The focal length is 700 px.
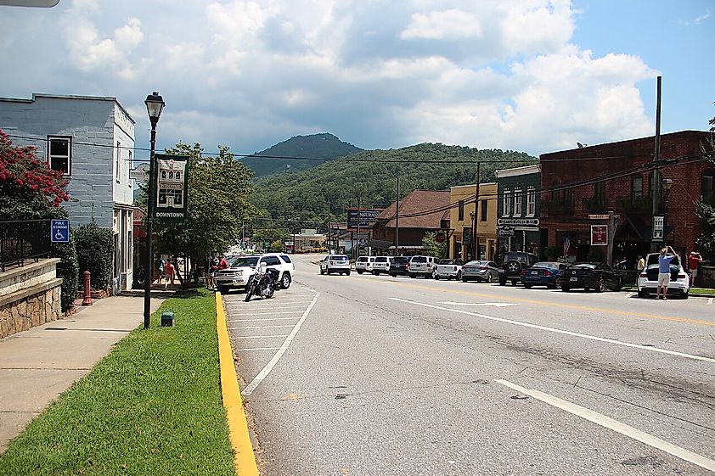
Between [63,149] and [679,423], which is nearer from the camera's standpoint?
[679,423]

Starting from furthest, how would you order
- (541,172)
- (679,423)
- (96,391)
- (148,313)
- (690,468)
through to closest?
1. (541,172)
2. (148,313)
3. (96,391)
4. (679,423)
5. (690,468)

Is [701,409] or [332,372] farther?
[332,372]

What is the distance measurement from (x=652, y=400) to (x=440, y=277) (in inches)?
1654

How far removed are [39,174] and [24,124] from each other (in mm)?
6917

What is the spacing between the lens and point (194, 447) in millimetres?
6249

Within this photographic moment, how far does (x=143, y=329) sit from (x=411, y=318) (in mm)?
6479

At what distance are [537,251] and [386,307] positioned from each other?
31192 millimetres

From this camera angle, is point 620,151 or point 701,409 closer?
point 701,409

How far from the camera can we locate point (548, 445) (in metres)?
6.56

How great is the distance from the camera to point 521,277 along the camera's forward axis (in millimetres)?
36630

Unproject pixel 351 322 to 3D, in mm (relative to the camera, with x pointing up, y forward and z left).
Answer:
(-2092, 17422, 158)

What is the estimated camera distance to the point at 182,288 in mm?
31917

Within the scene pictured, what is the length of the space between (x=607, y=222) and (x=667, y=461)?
37.3 meters

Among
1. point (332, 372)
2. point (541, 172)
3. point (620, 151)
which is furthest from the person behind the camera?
point (541, 172)

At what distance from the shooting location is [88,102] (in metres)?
26.4

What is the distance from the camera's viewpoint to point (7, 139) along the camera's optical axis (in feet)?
72.7

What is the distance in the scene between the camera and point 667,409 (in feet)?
25.5

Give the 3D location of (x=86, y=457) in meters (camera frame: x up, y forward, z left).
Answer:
(-1.88, 5.99, 2.32)

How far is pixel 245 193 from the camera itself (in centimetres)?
4381

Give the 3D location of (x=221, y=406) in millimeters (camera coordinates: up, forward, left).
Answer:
(-1915, 7933, 1544)

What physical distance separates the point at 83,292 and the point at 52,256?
461 cm

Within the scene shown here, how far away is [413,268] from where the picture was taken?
53.4m
